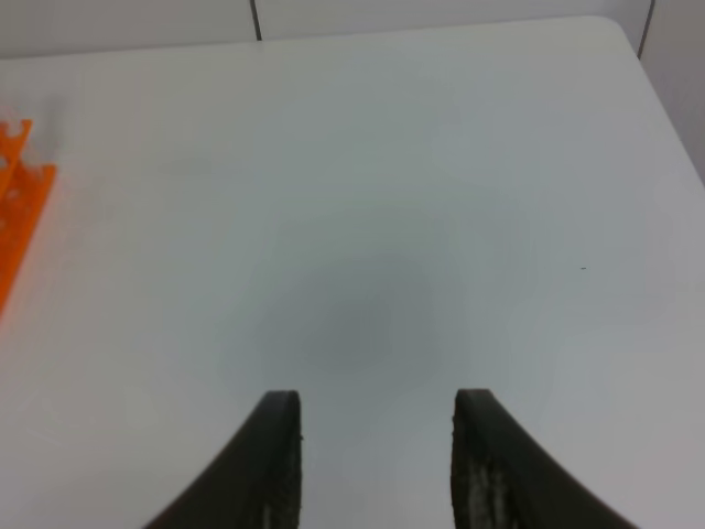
Operator: Which is farther from the spot the photo was taken from, point 268,27 or the rack located at 17,211? Answer in a sentence.
Robot: Point 268,27 lies farther out.
Operator: Point 473,257 from the rack located at 17,211, distance? Tell me briefly.
Robot: 34.8 centimeters
Operator: What's the depth to point 377,413? Tell me briefly.
Robot: Close to 41.1 centimeters.
